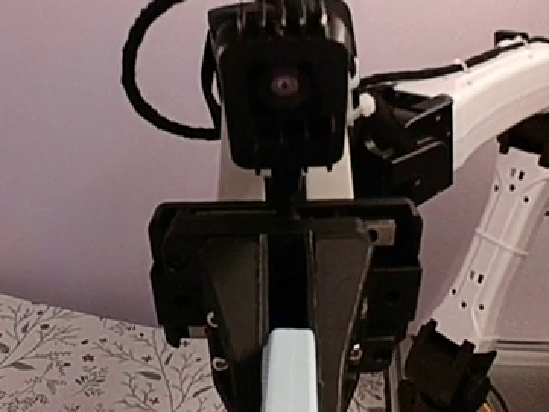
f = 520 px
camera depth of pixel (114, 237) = 0.754 m.
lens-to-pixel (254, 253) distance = 0.166 m.
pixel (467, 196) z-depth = 0.678 m.
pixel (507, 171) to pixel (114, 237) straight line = 0.553 m.
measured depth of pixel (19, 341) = 0.651 m.
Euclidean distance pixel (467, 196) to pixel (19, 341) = 0.654 m.
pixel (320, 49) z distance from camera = 0.133 m.
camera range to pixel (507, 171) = 0.460 m.
